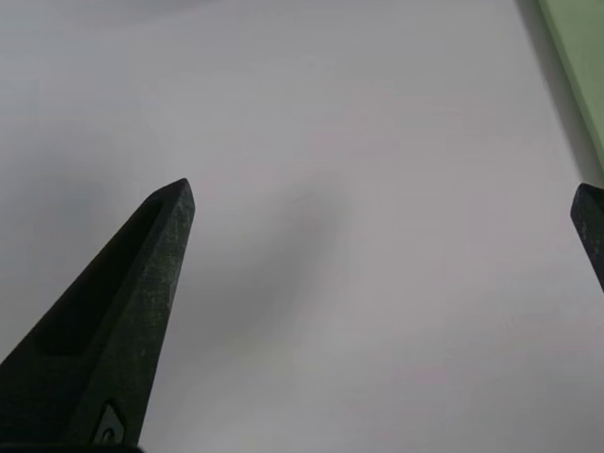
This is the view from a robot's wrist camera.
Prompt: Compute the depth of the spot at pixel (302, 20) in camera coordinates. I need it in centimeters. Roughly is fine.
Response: 27 cm

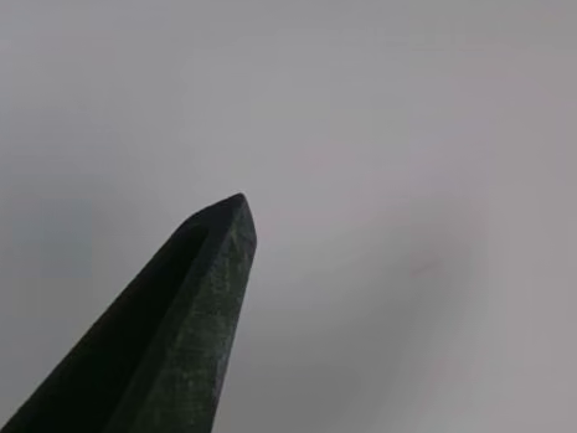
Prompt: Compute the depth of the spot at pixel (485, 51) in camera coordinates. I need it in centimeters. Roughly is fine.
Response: 27 cm

